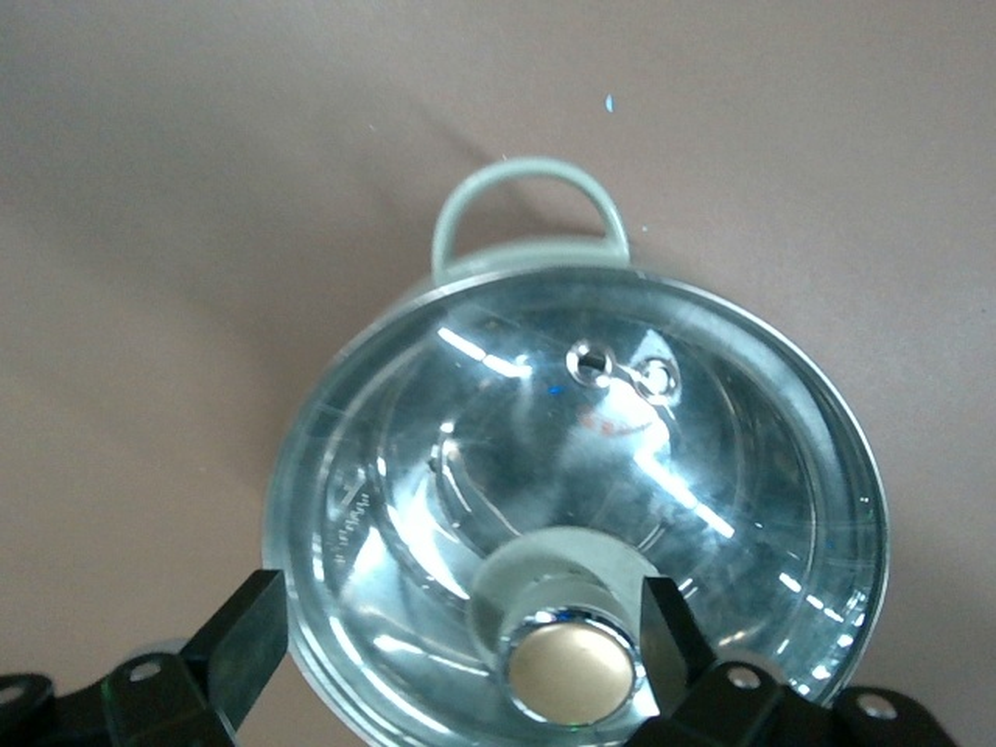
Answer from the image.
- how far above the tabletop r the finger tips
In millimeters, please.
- 198mm
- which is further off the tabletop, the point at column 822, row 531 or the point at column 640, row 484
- The point at column 822, row 531
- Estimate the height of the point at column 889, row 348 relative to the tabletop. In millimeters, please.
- 0mm
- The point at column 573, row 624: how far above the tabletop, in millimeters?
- 186mm
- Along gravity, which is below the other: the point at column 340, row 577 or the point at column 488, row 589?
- The point at column 340, row 577
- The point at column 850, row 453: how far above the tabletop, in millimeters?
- 130mm
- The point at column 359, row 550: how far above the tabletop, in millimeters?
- 107mm
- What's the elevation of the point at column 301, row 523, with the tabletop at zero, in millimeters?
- 128mm
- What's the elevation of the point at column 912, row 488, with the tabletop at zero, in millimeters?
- 0mm
